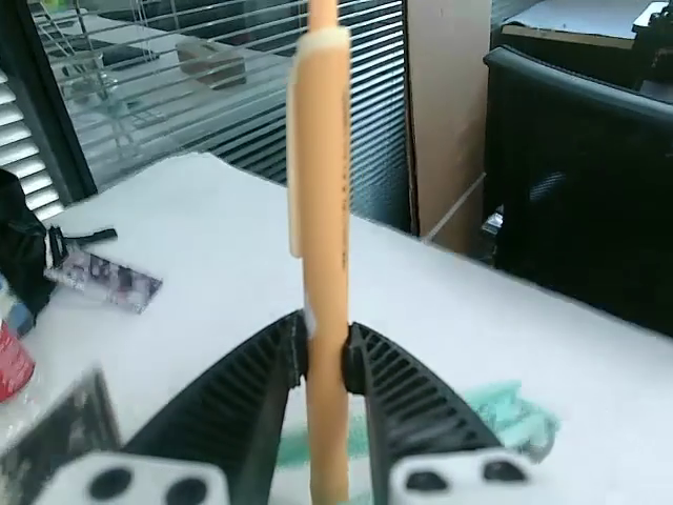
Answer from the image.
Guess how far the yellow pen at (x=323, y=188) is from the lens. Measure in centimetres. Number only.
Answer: 11.6
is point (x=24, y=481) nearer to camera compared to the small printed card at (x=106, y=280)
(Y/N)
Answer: Y
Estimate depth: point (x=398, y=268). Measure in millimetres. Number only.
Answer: 515
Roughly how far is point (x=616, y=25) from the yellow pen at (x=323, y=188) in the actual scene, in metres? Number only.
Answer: 1.378
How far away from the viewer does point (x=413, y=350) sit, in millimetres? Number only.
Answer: 425
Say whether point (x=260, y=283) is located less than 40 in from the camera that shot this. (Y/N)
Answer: Y
